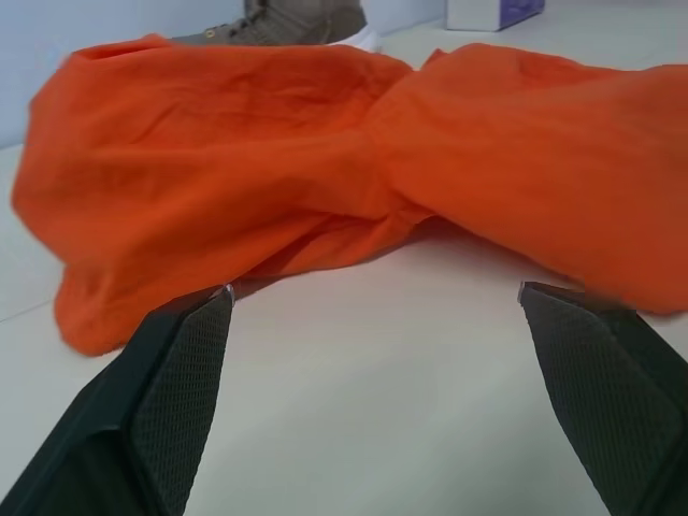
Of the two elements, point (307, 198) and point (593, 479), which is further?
point (307, 198)

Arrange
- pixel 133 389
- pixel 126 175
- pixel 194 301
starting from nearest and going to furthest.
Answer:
pixel 133 389 → pixel 194 301 → pixel 126 175

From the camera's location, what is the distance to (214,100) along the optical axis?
0.23m

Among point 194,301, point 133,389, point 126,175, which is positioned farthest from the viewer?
point 126,175

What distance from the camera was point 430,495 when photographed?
0.12 metres

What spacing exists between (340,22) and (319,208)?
386 mm

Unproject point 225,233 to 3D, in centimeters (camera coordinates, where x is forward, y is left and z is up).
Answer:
(20.4, 5.9, 1.2)

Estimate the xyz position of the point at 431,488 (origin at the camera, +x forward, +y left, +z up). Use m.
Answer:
(0.122, -0.024, -0.067)

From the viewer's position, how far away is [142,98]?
20.8 centimetres

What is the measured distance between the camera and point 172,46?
0.22m

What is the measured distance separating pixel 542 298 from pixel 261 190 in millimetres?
137

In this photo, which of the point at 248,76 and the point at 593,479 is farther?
the point at 248,76

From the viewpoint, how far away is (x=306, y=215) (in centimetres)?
21.5

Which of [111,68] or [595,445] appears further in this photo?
[111,68]

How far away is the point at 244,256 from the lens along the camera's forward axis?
0.21 metres

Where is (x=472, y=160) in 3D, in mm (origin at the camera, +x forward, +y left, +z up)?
(195, -57, 45)

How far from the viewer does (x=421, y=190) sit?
20.6 cm

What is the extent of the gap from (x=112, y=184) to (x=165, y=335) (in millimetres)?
151

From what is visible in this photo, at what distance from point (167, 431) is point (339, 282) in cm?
14.7

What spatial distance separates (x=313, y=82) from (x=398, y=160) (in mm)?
87

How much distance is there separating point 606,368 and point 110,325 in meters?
0.20

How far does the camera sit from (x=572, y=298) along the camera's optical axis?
3.41 inches

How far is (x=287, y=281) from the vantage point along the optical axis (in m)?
0.22
